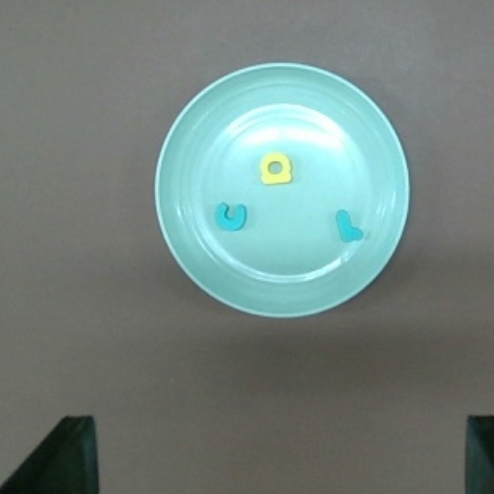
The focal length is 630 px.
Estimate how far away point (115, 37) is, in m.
0.508
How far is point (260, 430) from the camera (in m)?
0.521
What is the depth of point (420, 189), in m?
0.509
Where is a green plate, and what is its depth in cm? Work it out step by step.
Pixel: (283, 168)
Endpoints: (193, 100), (372, 279)
Apparent span = sqrt((372 - 193)**2 + (279 - 100)**2) = 253 px
True span ~ 19.8 cm
Distance = focal length * true span / apparent span = 630 * 19.8 / 253 = 49.3 cm
